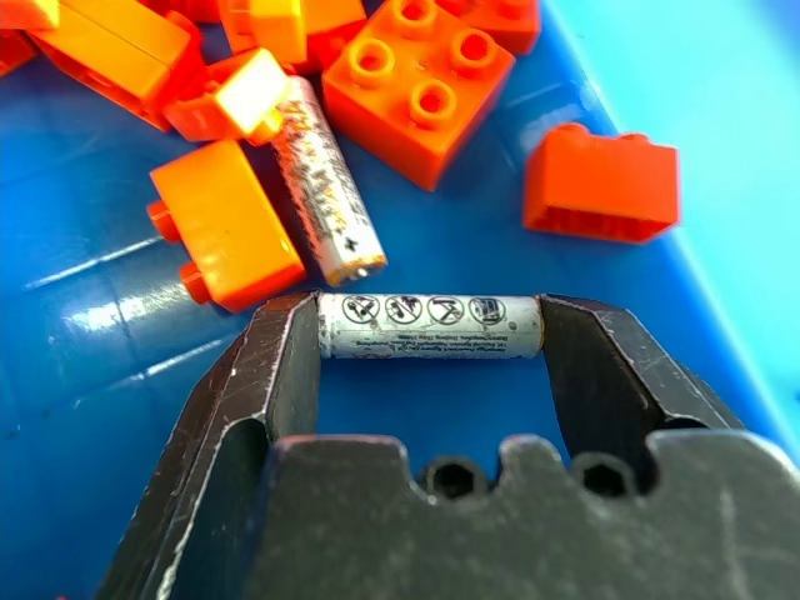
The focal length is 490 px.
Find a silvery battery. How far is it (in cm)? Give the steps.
Location: (363, 325)
Endpoints: (319, 326), (541, 326)
Apparent size = 541 − 319 = 222 px
Actual size ≈ 4.7 cm
Distance from the camera = focal length × actual size / apparent size = 490 × 4.7 / 222 = 10.4 cm
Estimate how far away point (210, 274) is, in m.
0.101
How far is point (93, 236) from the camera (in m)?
0.116
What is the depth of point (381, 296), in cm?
10.6
